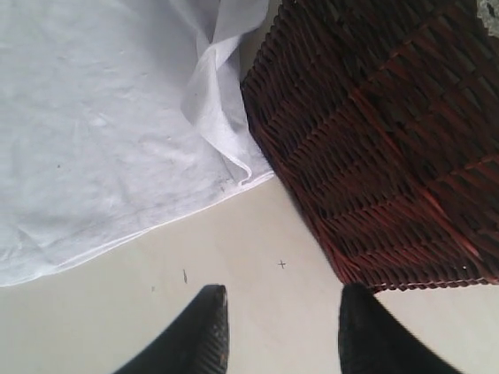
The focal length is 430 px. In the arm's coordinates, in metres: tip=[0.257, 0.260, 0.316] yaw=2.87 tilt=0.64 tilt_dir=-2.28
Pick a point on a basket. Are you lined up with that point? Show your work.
Basket: pixel (392, 119)
Where the gripper would land if it went straight down: (171, 297)
Offset right in the picture ≈ 0.124 m
Offset up in the picture ≈ 0.127 m
Picture right, in the arm's axes = (cos(yaw), sin(yaw)) = (cos(2.87), sin(2.87)) = (-0.963, 0.268)
Picture up, in the arm's axes = (-sin(yaw), cos(yaw)) = (-0.268, -0.963)
Move = offset right * picture right + offset up * picture up = 0.124 * (-0.963, 0.268) + 0.127 * (-0.268, -0.963) = (-0.153, -0.089) m
Target = tip + move = (0.257, 0.260) + (-0.153, -0.089) = (0.104, 0.171) m
Length of the move = sqrt((-0.153)^2 + (-0.089)^2) = 0.177 m
Lined up (within 0.02 m)? 0.177 >= 0.02, so no
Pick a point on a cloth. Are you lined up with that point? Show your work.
Cloth: pixel (117, 149)
Where the gripper would land if it went straight down: (171, 297)
Offset right in the picture ≈ -0.064 m
Offset up in the picture ≈ 0.144 m
Picture right, in the arm's axes = (cos(yaw), sin(yaw)) = (cos(2.87), sin(2.87)) = (-0.963, 0.268)
Picture up, in the arm's axes = (-sin(yaw), cos(yaw)) = (-0.268, -0.963)
Move = offset right * picture right + offset up * picture up = -0.064 * (-0.963, 0.268) + 0.144 * (-0.268, -0.963) = (0.023, -0.156) m
Target = tip + move = (0.257, 0.260) + (0.023, -0.156) = (0.280, 0.104) m
Length of the move = sqrt(0.023^2 + (-0.156)^2) = 0.158 m
Lined up (within 0.02 m)? 0.158 >= 0.02, so no
